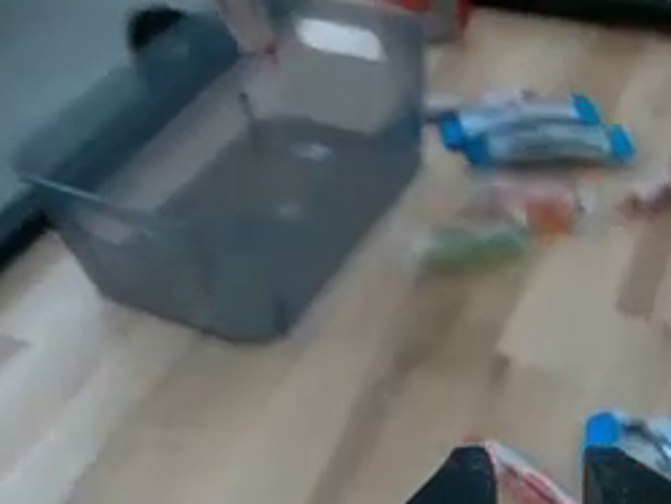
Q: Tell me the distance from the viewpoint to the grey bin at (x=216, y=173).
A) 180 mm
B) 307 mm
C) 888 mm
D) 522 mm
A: D
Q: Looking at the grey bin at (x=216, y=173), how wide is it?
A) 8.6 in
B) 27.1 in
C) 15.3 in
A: A
